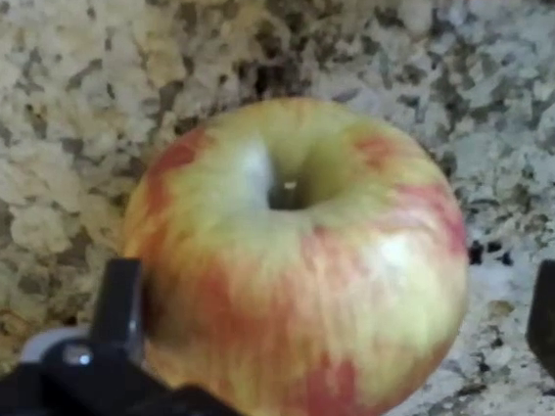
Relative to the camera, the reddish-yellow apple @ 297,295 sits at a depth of 144mm.
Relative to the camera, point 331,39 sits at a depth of 203mm.
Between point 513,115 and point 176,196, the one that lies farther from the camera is point 513,115.
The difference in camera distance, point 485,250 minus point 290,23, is 35mm.
